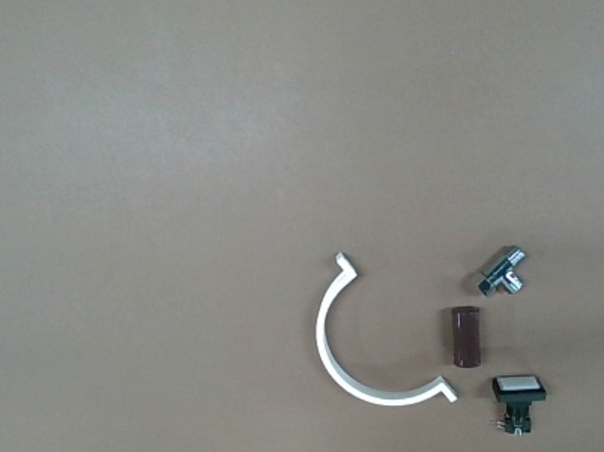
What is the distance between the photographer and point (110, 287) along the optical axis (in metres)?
0.660

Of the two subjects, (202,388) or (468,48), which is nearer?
(468,48)

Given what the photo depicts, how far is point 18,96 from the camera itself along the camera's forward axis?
25.60 inches

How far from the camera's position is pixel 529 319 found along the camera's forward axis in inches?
23.94

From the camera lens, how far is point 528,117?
591 millimetres

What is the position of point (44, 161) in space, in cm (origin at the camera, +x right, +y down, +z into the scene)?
(-27.8, -6.8, 65.4)

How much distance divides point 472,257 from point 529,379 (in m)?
0.145

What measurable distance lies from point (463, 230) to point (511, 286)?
0.077m

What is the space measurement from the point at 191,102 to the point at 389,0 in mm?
226

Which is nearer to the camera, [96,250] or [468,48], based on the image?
[468,48]

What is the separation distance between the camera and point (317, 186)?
62.2 centimetres

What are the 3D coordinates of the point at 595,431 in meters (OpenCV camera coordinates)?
(0.328, 0.229, 0.611)

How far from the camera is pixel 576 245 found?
59.6cm

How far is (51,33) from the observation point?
0.640 metres

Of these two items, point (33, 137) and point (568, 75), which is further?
point (33, 137)

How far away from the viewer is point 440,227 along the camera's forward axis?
611 mm

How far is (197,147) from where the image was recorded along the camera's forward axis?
0.633 metres

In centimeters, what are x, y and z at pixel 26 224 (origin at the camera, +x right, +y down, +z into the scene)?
(-30.5, 0.0, 66.4)

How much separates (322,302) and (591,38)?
1.239 ft

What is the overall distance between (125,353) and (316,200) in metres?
0.280

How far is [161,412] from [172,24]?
424 millimetres
